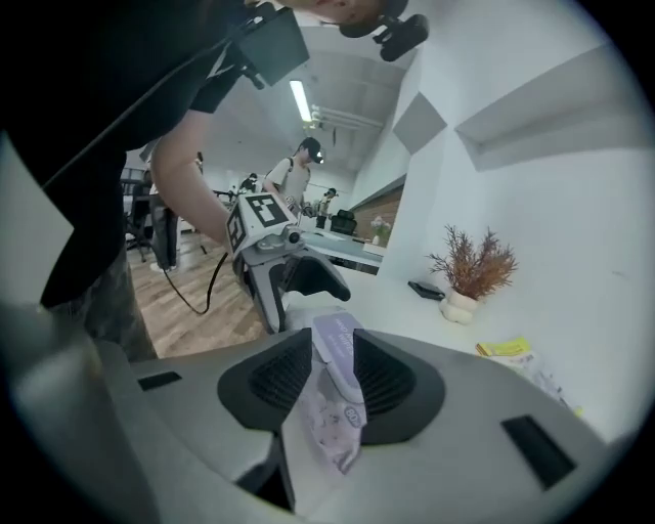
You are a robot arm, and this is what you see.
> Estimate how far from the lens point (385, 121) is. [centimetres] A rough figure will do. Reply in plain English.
I'd estimate 218 centimetres.
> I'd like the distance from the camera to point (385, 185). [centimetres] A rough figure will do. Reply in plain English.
Depth: 156 centimetres.
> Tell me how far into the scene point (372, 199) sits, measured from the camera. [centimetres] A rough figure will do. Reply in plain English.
It's 250 centimetres away.
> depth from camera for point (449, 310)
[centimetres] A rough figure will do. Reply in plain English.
Point (449, 310) sits about 36 centimetres away.
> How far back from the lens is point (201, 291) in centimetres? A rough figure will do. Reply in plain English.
133 centimetres or so.
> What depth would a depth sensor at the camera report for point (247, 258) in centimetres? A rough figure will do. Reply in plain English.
Close to 17 centimetres.
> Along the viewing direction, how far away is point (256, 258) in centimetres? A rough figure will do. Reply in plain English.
Around 18 centimetres.
